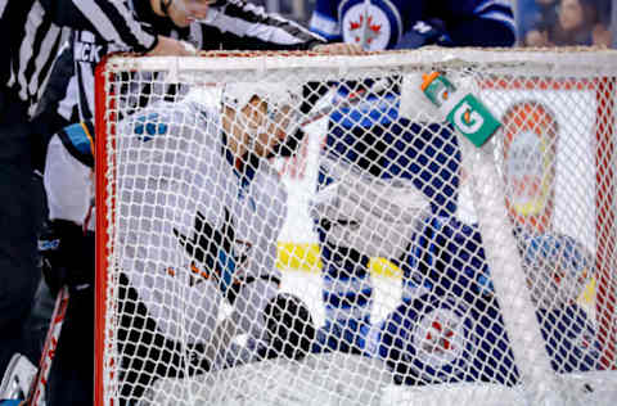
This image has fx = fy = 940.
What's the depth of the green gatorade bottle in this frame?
Measured from the camera, the green gatorade bottle is 2.44 meters away.

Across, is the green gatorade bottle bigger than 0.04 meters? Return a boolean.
true

